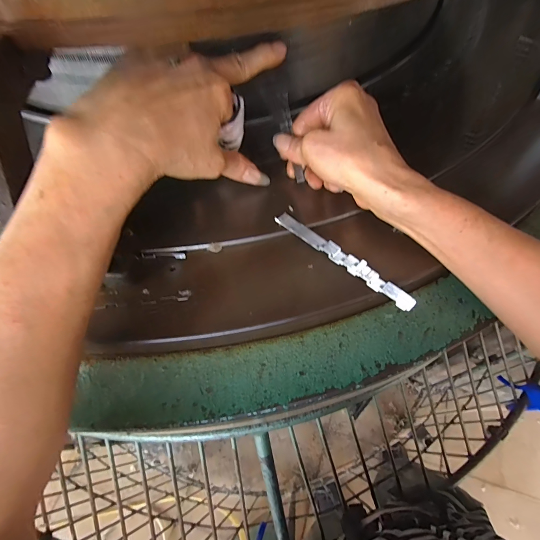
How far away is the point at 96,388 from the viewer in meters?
0.27

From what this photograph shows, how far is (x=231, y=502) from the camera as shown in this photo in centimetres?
107.8

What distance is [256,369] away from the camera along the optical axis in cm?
26.3

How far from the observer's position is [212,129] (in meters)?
0.24

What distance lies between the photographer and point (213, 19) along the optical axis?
19.1 centimetres

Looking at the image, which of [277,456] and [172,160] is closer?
[172,160]

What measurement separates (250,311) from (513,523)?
1.65 m

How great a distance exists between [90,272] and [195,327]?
0.09 meters

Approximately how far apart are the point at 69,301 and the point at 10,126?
10.5cm

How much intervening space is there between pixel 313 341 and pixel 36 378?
0.19 metres

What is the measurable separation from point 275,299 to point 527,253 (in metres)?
0.20

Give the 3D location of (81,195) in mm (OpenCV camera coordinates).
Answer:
(-104, -41, 189)

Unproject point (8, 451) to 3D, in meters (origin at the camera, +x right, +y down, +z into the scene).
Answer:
(-0.139, 0.098, 0.175)

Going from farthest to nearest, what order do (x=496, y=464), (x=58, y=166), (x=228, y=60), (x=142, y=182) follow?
(x=496, y=464), (x=228, y=60), (x=142, y=182), (x=58, y=166)

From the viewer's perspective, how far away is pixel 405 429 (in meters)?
1.21

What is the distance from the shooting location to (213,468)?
1.31m

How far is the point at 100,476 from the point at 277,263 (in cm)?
137.8

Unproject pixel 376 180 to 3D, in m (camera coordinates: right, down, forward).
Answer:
(0.080, -0.066, 0.230)

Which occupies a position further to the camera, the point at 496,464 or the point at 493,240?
the point at 496,464

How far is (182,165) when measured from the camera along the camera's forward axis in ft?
0.76

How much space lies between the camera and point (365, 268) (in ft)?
0.86

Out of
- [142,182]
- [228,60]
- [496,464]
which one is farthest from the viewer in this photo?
[496,464]
